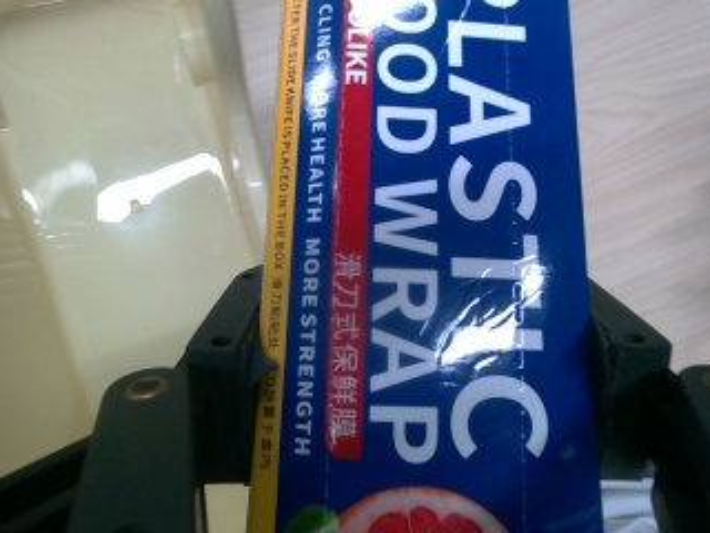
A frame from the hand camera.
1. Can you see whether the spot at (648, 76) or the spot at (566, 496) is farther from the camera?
The spot at (648, 76) is more distant.
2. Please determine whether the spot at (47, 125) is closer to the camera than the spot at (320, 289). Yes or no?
No
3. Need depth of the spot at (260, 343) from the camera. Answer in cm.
About 8.0 cm.
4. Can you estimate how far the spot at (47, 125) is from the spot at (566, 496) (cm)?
Roughly 36.1 cm.
